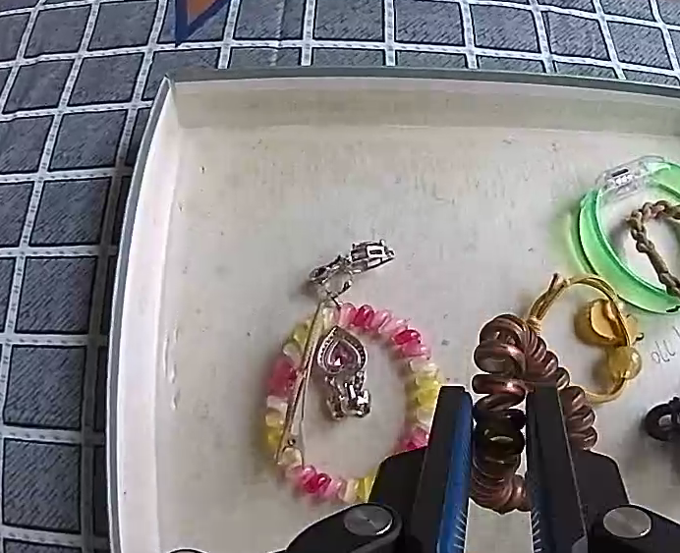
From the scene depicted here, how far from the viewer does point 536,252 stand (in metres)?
0.244

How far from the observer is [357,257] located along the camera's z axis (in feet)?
0.752

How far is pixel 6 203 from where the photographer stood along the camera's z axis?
0.847ft

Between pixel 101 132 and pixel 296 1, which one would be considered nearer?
pixel 101 132

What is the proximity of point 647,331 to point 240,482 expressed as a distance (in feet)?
0.563

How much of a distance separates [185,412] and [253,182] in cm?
10.1

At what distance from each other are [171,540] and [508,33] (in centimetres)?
29.2

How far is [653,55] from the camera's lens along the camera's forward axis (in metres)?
0.306

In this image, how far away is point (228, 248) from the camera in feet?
0.808

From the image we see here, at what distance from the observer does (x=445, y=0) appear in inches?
12.31

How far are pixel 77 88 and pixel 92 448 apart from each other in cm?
18.0

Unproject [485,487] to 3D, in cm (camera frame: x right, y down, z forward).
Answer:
(2.9, 4.5, 12.0)

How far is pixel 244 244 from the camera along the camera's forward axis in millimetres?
246

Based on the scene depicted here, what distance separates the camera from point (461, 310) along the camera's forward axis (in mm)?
232

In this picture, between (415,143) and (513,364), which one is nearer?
(513,364)

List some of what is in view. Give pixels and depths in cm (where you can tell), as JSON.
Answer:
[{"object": "pink bead bracelet", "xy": [409, 343]}, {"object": "tray", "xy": [145, 324], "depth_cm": 22.3}]

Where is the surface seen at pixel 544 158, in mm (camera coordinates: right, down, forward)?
(94, -55, 267)

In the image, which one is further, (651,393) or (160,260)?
(160,260)
